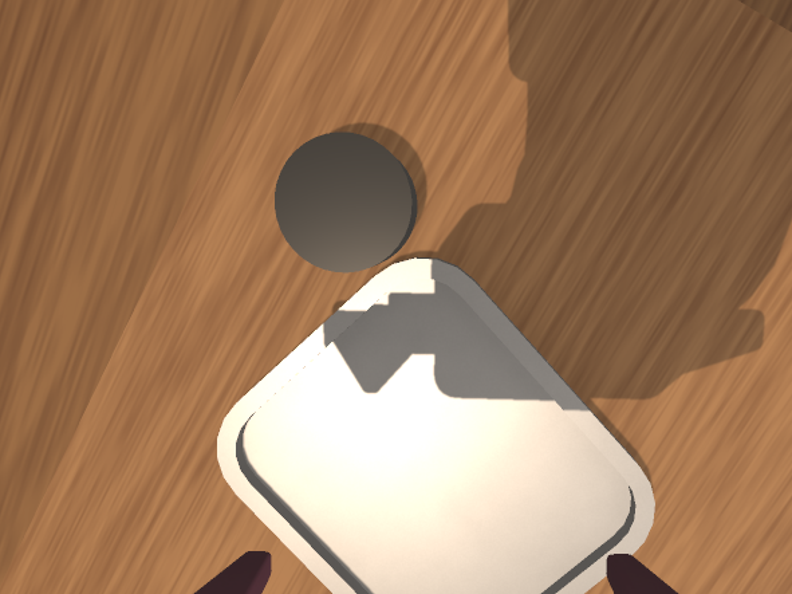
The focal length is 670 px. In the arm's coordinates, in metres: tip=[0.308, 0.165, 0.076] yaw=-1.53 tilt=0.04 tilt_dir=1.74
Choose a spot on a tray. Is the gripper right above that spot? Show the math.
Tray: pixel (434, 471)
Where the gripper would land: (449, 437)
Gap right in the image ~ -0.006 m
Gap up in the image ~ -0.014 m
Image right, in the arm's axes = (cos(yaw), sin(yaw)) = (cos(-1.53), sin(-1.53)) = (0.041, -0.999)
Image up, in the arm's axes = (-sin(yaw), cos(yaw)) = (0.999, 0.041)
Move = gap right * image right + gap up * image up = -0.006 * (0.041, -0.999) + (-0.014) * (0.999, 0.041) = (-0.014, 0.005) m
Target = tip + move = (0.308, 0.165) + (-0.014, 0.005) = (0.294, 0.170) m
Distance to move = sqrt((-0.014)**2 + 0.005**2) = 0.015 m
Lined up (within 0.02 m)? 0.015 < 0.02, so yes
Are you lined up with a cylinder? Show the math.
Cylinder: pixel (345, 203)
Where the gripper would land: (449, 437)
Gap right in the image ~ -0.035 m
Gap up in the image ~ 0.086 m
Image right, in the arm's axes = (cos(yaw), sin(yaw)) = (cos(-1.53), sin(-1.53)) = (0.041, -0.999)
Image up, in the arm's axes = (-sin(yaw), cos(yaw)) = (0.999, 0.041)
Move = gap right * image right + gap up * image up = -0.035 * (0.041, -0.999) + 0.086 * (0.999, 0.041) = (0.084, 0.038) m
Target = tip + move = (0.308, 0.165) + (0.084, 0.038) = (0.392, 0.203) m
Distance to move = sqrt(0.084**2 + 0.038**2) = 0.092 m
Lined up (within 0.02 m)? 0.092 >= 0.02, so no
